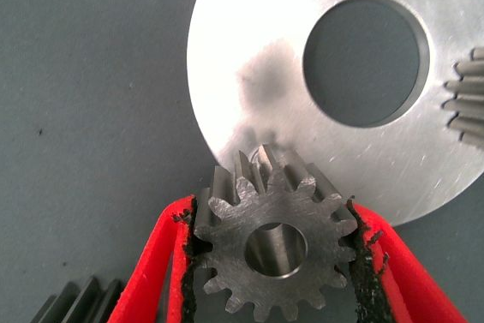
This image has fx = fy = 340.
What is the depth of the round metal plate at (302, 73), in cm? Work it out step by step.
True size ≈ 10.5 cm
Edges: (188, 73), (454, 73)
Size in pixels = 454 − 188 = 266 px
Depth = focal length × true size / size in pixels = 340 × 10.5 / 266 = 13.4 cm
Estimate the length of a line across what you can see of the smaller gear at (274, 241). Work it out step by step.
True size ≈ 4.2 cm
Edges: (268, 315), (281, 158)
Size in pixels = √((281 − 268)² + (315 − 158)²) = 158 px
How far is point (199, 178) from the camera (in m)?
0.140
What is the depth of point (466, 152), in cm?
13.8
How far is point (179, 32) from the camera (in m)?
0.130
